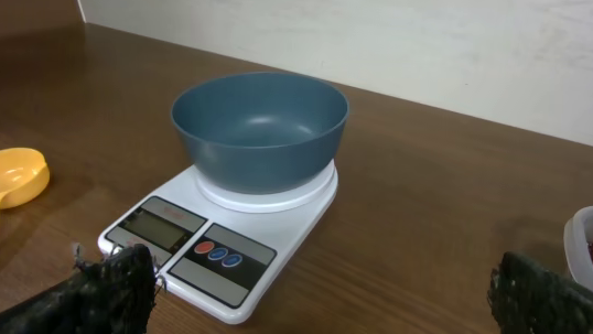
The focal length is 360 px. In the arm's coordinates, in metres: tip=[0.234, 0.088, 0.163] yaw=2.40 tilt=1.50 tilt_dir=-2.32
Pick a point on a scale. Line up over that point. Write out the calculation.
Scale: pixel (223, 236)
Where the gripper would land: below the image
Gap right in the image ≈ -0.082 m
Gap up in the image ≈ 0.158 m
Image right, in the arm's axes = (cos(yaw), sin(yaw)) = (cos(2.40), sin(2.40)) = (-0.737, 0.675)
Image up, in the arm's axes = (-sin(yaw), cos(yaw)) = (-0.675, -0.737)
Move = gap right · image right + gap up · image up = -0.082 · (-0.737, 0.675) + 0.158 · (-0.675, -0.737) = (-0.046, -0.172) m
Target = tip + move = (0.234, 0.088) + (-0.046, -0.172) = (0.188, -0.084) m
Distance to move = √((-0.046)² + (-0.172)²) = 0.178 m
Lined up before the move (within 0.02 m)? 0.178 ≥ 0.02, so no
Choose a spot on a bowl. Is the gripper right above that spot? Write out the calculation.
Bowl: pixel (259, 120)
Where the gripper would land: below the image
Gap right in the image ≈ -0.078 m
Gap up in the image ≈ 0.313 m
Image right, in the arm's axes = (cos(yaw), sin(yaw)) = (cos(2.40), sin(2.40)) = (-0.737, 0.675)
Image up, in the arm's axes = (-sin(yaw), cos(yaw)) = (-0.675, -0.737)
Move = gap right · image right + gap up · image up = -0.078 · (-0.737, 0.675) + 0.313 · (-0.675, -0.737) = (-0.154, -0.283) m
Target = tip + move = (0.234, 0.088) + (-0.154, -0.283) = (0.080, -0.195) m
Distance to move = √((-0.154)² + (-0.283)²) = 0.322 m
Lined up (within 0.02 m)? 0.322 ≥ 0.02, so no
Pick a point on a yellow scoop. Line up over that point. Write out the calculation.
Yellow scoop: pixel (14, 174)
Where the gripper would land: below the image
Gap right in the image ≈ -0.313 m
Gap up in the image ≈ 0.228 m
Image right, in the arm's axes = (cos(yaw), sin(yaw)) = (cos(2.40), sin(2.40)) = (-0.737, 0.675)
Image up, in the arm's axes = (-sin(yaw), cos(yaw)) = (-0.675, -0.737)
Move = gap right · image right + gap up · image up = -0.313 · (-0.737, 0.675) + 0.228 · (-0.675, -0.737) = (0.077, -0.379) m
Target = tip + move = (0.234, 0.088) + (0.077, -0.379) = (0.311, -0.291) m
Distance to move = √(0.077² + (-0.379)²) = 0.387 m
Lined up before the move (within 0.02 m)? 0.387 ≥ 0.02, so no
